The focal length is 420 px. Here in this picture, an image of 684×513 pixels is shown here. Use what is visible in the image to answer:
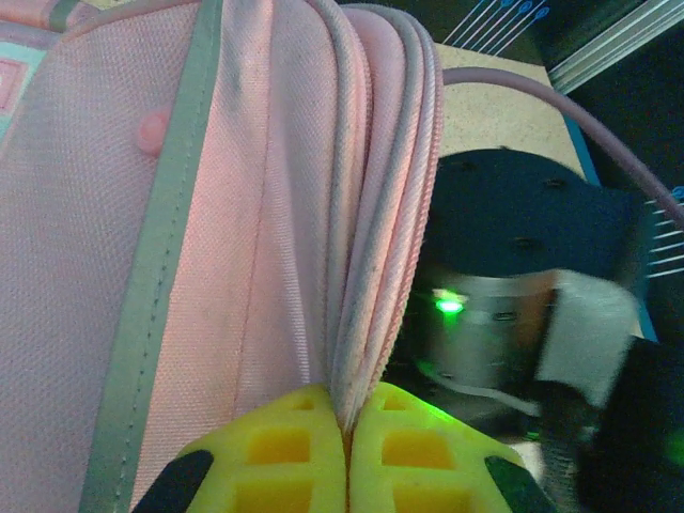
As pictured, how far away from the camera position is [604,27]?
635 millimetres

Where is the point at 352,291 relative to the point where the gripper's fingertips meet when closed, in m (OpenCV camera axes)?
(0.001, -0.027, -0.009)

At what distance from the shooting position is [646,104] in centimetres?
63.8

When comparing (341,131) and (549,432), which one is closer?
(341,131)

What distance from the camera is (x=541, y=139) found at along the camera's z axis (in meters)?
0.635

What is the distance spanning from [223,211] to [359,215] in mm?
62

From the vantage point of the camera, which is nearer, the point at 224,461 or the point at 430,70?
the point at 224,461

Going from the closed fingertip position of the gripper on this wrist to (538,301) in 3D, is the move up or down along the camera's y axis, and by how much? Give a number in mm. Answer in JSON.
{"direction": "up", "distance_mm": 23}

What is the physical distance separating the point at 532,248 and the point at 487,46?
24.38 inches

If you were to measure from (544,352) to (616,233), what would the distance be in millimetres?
35

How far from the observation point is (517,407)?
13.1 cm

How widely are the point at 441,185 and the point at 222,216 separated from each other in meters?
0.069

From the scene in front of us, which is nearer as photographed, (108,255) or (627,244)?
(627,244)

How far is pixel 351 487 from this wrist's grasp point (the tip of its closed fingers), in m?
0.038

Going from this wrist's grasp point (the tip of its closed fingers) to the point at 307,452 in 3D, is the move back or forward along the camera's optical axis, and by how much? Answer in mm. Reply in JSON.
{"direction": "back", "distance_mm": 21}

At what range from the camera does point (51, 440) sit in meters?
0.131

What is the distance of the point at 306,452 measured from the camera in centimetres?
6.9

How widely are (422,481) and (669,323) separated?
0.759m

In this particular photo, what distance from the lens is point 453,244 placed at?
0.108m

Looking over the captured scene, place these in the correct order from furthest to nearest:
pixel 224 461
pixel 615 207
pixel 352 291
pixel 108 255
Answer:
pixel 108 255 → pixel 615 207 → pixel 352 291 → pixel 224 461

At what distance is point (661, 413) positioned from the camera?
0.138m

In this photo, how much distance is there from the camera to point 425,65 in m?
0.094

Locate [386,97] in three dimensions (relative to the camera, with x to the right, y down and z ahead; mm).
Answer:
(10, -36, 94)

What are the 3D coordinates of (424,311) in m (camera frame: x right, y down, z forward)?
(0.022, 0.015, 0.111)

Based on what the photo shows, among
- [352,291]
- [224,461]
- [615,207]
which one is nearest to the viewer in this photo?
[224,461]

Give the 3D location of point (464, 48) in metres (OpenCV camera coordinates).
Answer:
(0.179, -0.303, 0.603)
